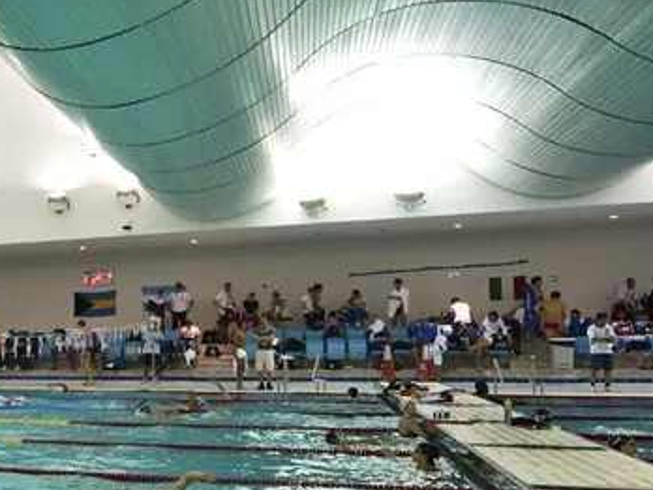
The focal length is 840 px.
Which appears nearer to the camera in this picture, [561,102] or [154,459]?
[154,459]

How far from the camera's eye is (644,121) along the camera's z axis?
967cm

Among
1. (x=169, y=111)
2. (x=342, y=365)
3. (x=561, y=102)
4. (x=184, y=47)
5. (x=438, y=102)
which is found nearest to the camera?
(x=184, y=47)

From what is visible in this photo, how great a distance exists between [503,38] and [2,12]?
4791 mm

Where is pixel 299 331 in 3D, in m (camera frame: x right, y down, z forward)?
(-0.55, 1.67, 16.03)

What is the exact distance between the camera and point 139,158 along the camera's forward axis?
9.90m

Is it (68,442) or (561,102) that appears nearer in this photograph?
(68,442)

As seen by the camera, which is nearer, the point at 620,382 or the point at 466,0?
the point at 466,0

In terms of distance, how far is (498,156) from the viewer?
1302cm

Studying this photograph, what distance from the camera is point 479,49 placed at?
8849 mm

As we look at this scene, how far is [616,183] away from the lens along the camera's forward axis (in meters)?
14.2

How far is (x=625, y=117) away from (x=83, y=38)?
611 cm

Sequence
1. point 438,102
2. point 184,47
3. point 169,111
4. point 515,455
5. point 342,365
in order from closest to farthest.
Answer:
point 515,455 < point 184,47 < point 169,111 < point 438,102 < point 342,365

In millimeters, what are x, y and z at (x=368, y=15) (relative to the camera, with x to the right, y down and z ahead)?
(354, -2082, 7954)

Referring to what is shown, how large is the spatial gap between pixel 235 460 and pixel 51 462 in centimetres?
151

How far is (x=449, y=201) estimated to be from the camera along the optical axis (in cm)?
1485

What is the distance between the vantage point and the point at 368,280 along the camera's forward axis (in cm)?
1776

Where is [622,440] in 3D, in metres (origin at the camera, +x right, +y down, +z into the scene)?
(2.06, 1.39, 6.16)

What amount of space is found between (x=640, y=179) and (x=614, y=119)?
488 cm

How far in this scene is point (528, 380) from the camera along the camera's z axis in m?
13.4

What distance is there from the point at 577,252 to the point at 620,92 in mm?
8608

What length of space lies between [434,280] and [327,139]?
4.28 metres

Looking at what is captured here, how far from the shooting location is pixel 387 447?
6.96 m
